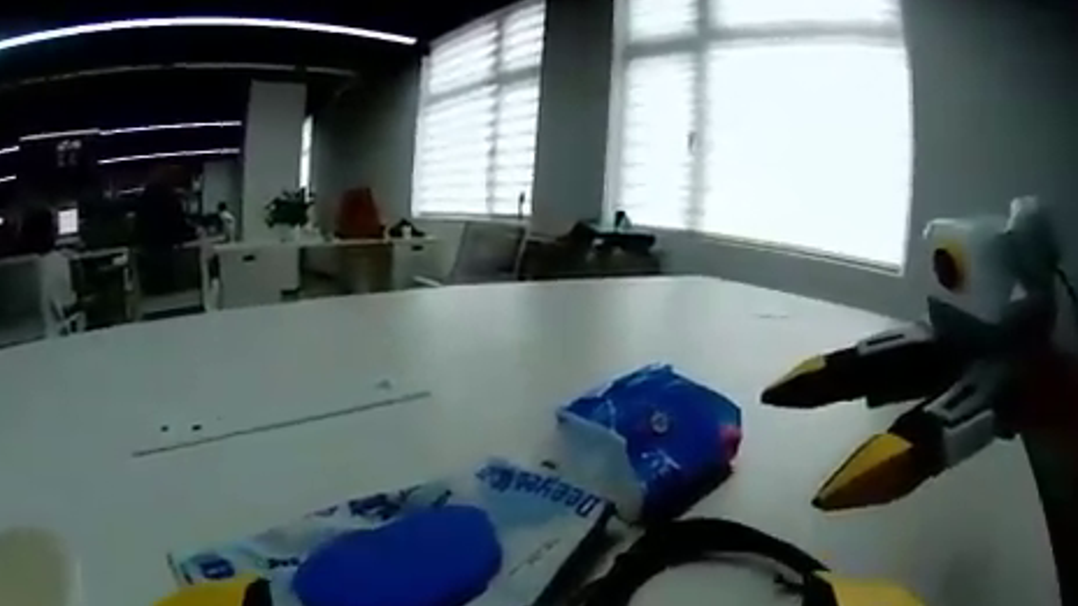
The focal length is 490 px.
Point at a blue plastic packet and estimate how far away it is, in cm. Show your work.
Position in the image: (679, 428)
Opposite edges: (621, 376), (709, 491)
Span in pixels = sqrt((709 - 621)^2 + (491 - 376)^2) = 145 px
Physical span ≈ 10.6 cm
Depth = focal length * physical span / span in pixels = 490 * 10.6 / 145 = 35.8 cm
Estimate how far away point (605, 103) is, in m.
2.720
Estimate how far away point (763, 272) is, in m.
2.165
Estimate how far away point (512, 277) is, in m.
2.812
